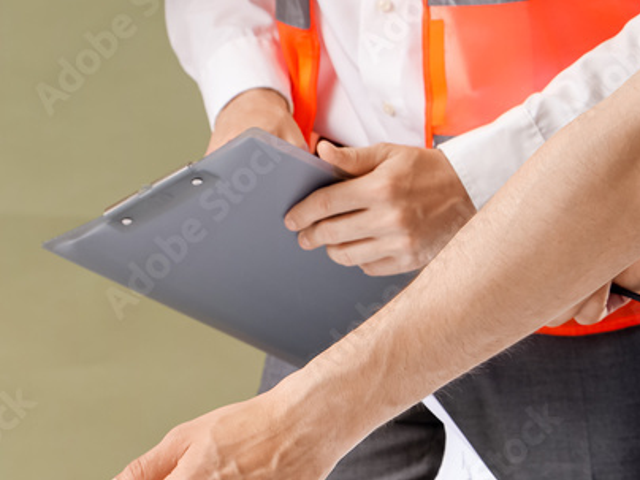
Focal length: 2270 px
the gray clipboard @ (233, 251) actual length: 1.0 feet.
the gray clipboard @ (233, 251) distance from lens: 6.7 feet.
lens-to-clipboard clip @ (156, 195) distance: 6.2 feet.
